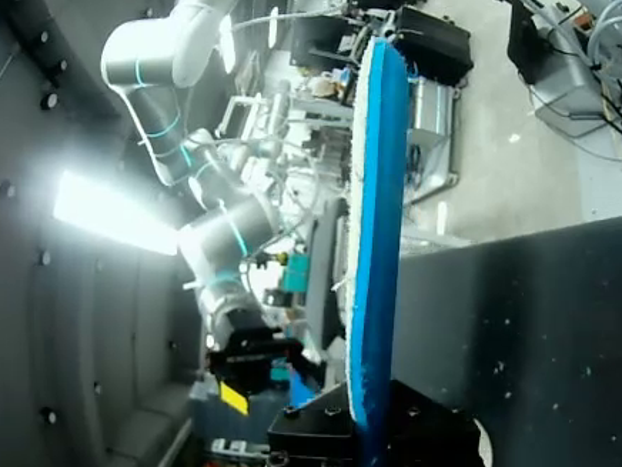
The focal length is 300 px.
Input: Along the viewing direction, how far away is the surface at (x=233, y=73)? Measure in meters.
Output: The camera is 4.535 meters from the surface at (x=233, y=73).
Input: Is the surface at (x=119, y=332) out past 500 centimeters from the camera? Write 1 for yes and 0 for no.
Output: 0
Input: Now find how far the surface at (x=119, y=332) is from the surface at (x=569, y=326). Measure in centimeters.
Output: roughly 444.1 centimeters
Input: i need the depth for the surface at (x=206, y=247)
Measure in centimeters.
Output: About 46.7 centimeters from the camera.
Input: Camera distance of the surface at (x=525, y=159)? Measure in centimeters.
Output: It's 105.5 centimeters away.
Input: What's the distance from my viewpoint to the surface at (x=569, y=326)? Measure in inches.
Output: The camera is 5.1 inches from the surface at (x=569, y=326).
